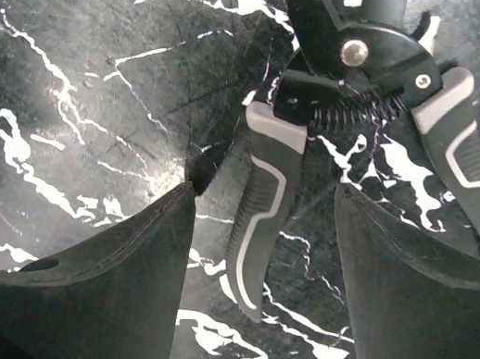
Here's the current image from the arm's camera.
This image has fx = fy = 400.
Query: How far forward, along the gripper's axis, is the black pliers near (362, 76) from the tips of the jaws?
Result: 1.3 cm
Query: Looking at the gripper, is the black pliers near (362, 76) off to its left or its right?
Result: Right
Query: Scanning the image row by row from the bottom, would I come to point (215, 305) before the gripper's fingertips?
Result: Yes
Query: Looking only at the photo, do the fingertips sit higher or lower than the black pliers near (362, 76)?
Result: Lower
